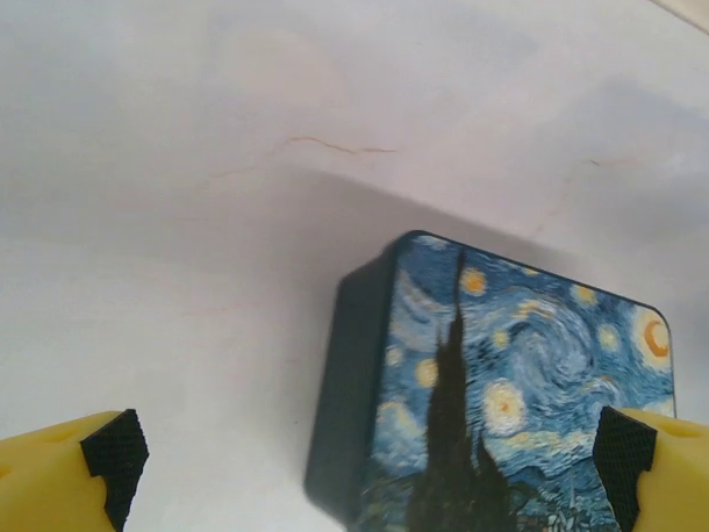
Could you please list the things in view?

There is a dark box with a swirling night-sky painting on top, a pale veined surface, and two yellow gripper fingers with black pads.

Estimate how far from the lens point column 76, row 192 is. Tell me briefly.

0.219 m, roughly.

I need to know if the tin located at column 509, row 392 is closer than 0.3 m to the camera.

yes

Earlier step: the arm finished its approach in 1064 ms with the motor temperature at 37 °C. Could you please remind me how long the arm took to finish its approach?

The arm took 1064 ms to finish its approach.

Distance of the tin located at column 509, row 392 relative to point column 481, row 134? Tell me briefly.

Best guess: 0.206 m.

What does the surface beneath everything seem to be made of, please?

It seems to be made of marble or a marble-effect material.

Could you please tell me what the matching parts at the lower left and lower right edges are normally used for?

Gripping and holding objects

